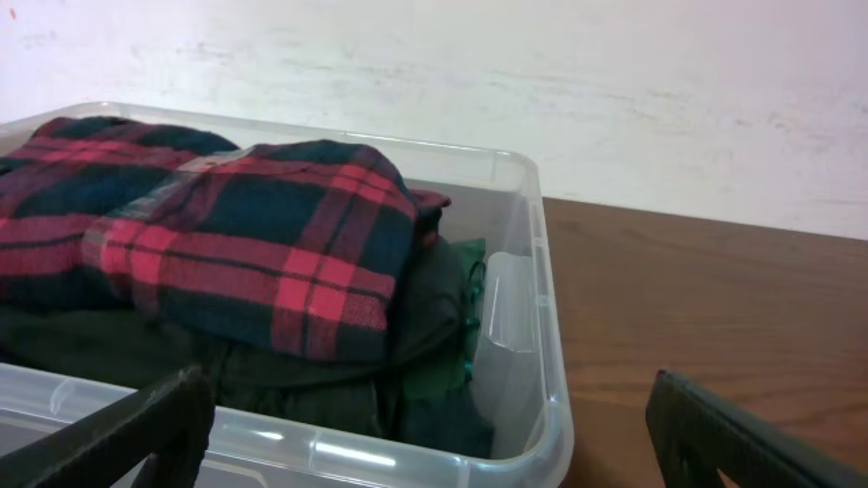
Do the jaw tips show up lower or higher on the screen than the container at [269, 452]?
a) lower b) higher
b)

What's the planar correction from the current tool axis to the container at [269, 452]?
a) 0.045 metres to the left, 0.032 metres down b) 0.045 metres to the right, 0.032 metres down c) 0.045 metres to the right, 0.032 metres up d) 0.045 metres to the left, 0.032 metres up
a)

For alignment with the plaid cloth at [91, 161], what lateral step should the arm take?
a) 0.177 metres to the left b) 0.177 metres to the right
a)

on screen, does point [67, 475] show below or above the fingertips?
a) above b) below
b)

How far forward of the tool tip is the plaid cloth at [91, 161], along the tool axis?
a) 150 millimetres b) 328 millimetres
a)

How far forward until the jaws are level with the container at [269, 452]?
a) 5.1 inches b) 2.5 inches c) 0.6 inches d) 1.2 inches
c)

